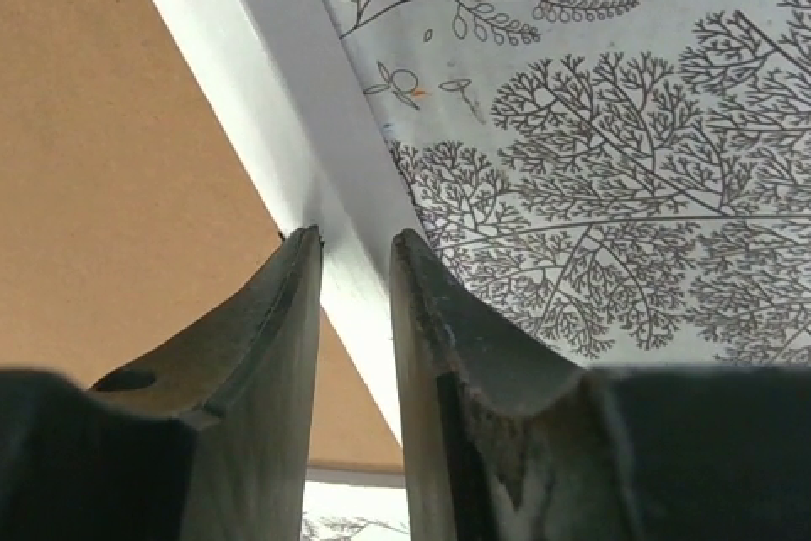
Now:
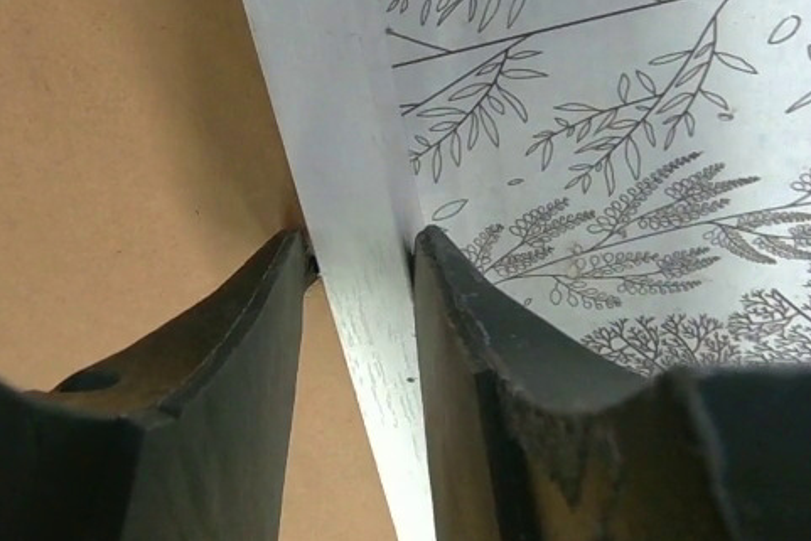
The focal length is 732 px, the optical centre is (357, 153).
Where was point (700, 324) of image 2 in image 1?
[644, 68]
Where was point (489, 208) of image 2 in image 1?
out of view
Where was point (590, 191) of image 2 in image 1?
out of view
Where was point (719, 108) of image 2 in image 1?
out of view
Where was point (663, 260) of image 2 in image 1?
out of view
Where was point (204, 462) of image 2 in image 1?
on the gripper
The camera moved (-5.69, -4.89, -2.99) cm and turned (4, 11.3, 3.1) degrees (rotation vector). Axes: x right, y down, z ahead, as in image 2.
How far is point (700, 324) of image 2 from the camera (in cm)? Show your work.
In image 1: (644, 68)
Lens distortion: small
Corrected for the turn = (644, 68) rotated by (-4, -11.3, -3.1) degrees = (483, 112)
Parallax in x = 483 - 700 = -217 px
Pixels from centre = 483 - 357 = 126 px
Depth = (focal length * move right - pixels from centre * move ahead) / parallax = (732 * (-5.69) - 126 * (-2.99)) / (-217) = (-4165.08 - (-376.74)) / (-217) = -3788.34 / (-217) = 17.5 cm
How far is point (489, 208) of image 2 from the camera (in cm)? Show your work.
In image 1: out of view, so can't triangulate
Depth by eye ~ 16.3 cm
